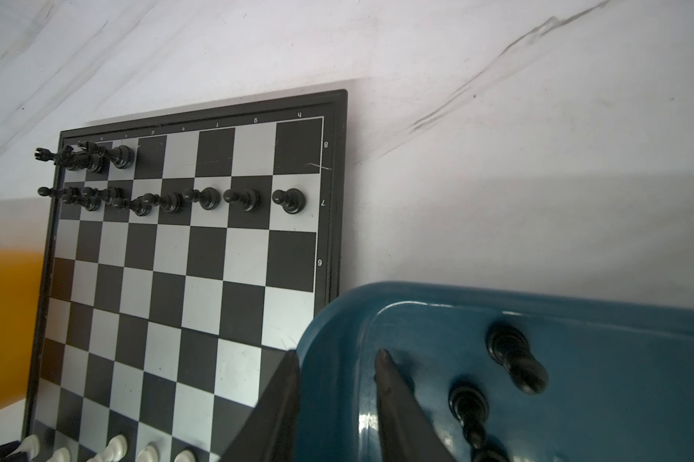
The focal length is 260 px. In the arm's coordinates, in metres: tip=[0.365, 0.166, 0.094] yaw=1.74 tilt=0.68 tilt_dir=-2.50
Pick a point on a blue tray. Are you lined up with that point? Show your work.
Blue tray: at (630, 400)
Going straight down, the gripper lands at: (373, 316)
Error right in the picture: about 0.120 m
Error up in the picture: about -0.029 m
Picture right, in the arm's axes = (cos(yaw), sin(yaw)) = (cos(1.74), sin(1.74)) = (-0.168, 0.986)
Picture up, in the arm's axes = (-sin(yaw), cos(yaw)) = (-0.986, -0.168)
Move = error right * picture right + error up * picture up = 0.120 * (-0.168, 0.986) + (-0.029) * (-0.986, -0.168) = (0.008, 0.123) m
Target = tip + move = (0.365, 0.166) + (0.008, 0.123) = (0.373, 0.289) m
Distance to move = sqrt(0.008^2 + 0.123^2) = 0.123 m
Lined up (within 0.02 m)? 0.123 >= 0.02, so no
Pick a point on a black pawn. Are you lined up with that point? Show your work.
Black pawn: at (290, 198)
Going straight down, the gripper lands at: (373, 316)
Error right in the picture: about -0.044 m
Error up in the picture: about 0.068 m
Picture right, in the arm's axes = (cos(yaw), sin(yaw)) = (cos(1.74), sin(1.74)) = (-0.168, 0.986)
Picture up, in the arm's axes = (-sin(yaw), cos(yaw)) = (-0.986, -0.168)
Move = error right * picture right + error up * picture up = -0.044 * (-0.168, 0.986) + 0.068 * (-0.986, -0.168) = (-0.060, -0.055) m
Target = tip + move = (0.365, 0.166) + (-0.060, -0.055) = (0.305, 0.111) m
Distance to move = sqrt((-0.060)^2 + (-0.055)^2) = 0.081 m
Lined up (within 0.02 m)? 0.081 >= 0.02, so no
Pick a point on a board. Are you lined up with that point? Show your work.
Board: at (178, 301)
Going straight down, the gripper lands at: (373, 316)
Error right in the picture: about -0.149 m
Error up in the picture: about 0.003 m
Picture right, in the arm's axes = (cos(yaw), sin(yaw)) = (cos(1.74), sin(1.74)) = (-0.168, 0.986)
Picture up, in the arm's axes = (-sin(yaw), cos(yaw)) = (-0.986, -0.168)
Move = error right * picture right + error up * picture up = -0.149 * (-0.168, 0.986) + 0.003 * (-0.986, -0.168) = (0.022, -0.147) m
Target = tip + move = (0.365, 0.166) + (0.022, -0.147) = (0.387, 0.019) m
Distance to move = sqrt(0.022^2 + (-0.147)^2) = 0.149 m
Lined up (within 0.02 m)? 0.149 >= 0.02, so no
